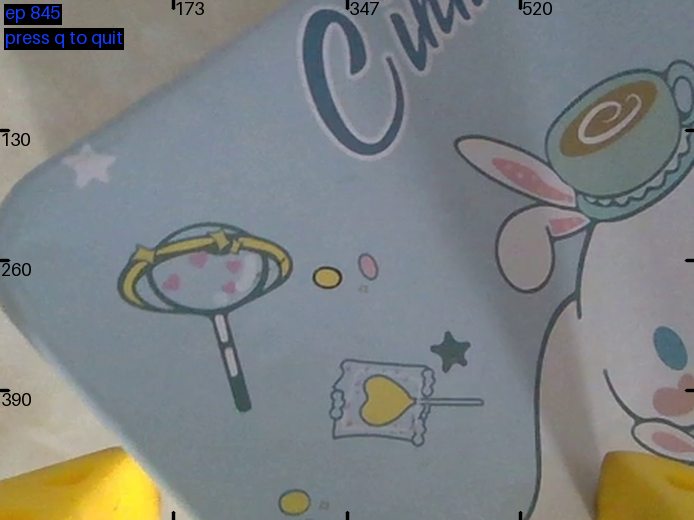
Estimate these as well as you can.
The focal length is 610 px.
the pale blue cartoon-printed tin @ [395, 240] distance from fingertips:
3.8 cm
